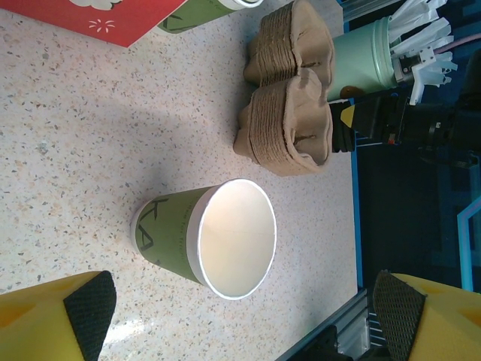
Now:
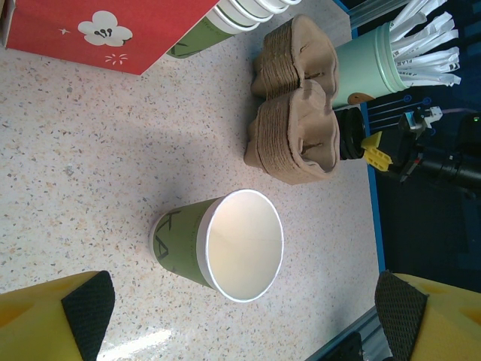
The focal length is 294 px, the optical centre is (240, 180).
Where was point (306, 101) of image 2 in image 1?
[302, 90]
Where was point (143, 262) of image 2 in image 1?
[123, 253]
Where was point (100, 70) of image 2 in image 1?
[82, 37]
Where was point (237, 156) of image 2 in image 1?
[227, 144]
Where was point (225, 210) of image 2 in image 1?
[217, 200]
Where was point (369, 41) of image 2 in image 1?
[366, 34]
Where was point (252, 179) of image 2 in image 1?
[241, 168]
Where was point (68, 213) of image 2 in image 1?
[40, 197]
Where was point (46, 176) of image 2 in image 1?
[15, 153]
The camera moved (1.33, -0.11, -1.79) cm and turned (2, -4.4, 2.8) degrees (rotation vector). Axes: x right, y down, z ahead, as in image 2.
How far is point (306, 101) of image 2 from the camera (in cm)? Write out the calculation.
Same point in image 1: (302, 90)
Lens distortion: small
Corrected for the turn = (302, 90) rotated by (-2, 4.4, -2.8) degrees = (321, 96)
Shift in x = 321 - 306 = 15 px
Pixels from centre = 321 - 240 = 81 px
Depth = (focal length × move right - pixels from centre × move ahead) / shift = (294 × 1.33 - 81 × (-1.79)) / 15 = (391.02 - (-144.99)) / 15 = 536.01 / 15 = 35.7 cm
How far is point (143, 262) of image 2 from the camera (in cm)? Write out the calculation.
Same point in image 1: (123, 253)
Lens distortion: small
Corrected for the turn = (123, 253) rotated by (-2, 4.4, -2.8) degrees = (151, 267)
Shift in x = 151 - 143 = 8 px, too small to triangulate
Estimated depth ≈ 28.2 cm
